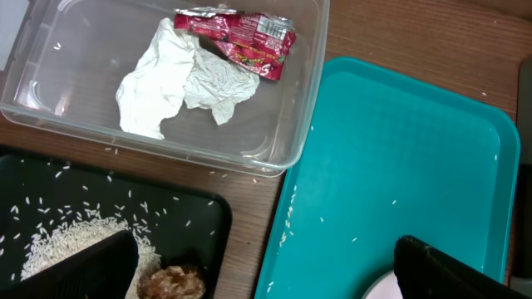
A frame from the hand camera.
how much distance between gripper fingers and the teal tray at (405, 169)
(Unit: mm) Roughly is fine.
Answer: 316
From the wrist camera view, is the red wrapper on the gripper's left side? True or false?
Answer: true
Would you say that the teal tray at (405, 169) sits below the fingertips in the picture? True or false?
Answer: false
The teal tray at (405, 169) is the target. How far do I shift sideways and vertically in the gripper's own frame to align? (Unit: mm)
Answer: right by 182, then down by 106
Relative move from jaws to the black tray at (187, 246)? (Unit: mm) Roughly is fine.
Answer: left by 88, then down by 158, then forward by 153
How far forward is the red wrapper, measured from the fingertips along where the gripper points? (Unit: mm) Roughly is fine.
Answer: 271
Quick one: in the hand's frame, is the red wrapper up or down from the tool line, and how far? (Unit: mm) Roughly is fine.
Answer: up by 53
